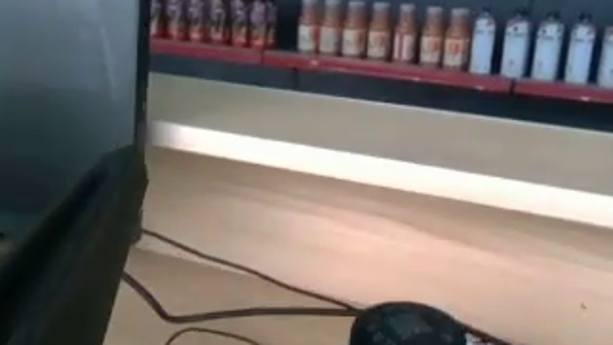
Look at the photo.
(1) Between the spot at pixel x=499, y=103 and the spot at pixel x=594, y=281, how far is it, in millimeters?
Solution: 1349
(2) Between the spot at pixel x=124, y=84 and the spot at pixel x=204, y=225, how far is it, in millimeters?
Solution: 196
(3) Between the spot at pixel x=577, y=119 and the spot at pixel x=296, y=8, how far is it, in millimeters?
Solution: 878
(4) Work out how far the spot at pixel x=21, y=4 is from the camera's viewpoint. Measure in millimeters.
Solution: 415
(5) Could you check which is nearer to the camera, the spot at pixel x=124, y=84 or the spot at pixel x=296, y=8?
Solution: spot at pixel x=124, y=84
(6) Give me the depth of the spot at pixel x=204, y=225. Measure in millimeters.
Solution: 565
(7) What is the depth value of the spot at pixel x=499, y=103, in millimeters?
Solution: 1722
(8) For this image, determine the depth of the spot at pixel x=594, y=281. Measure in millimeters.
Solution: 441
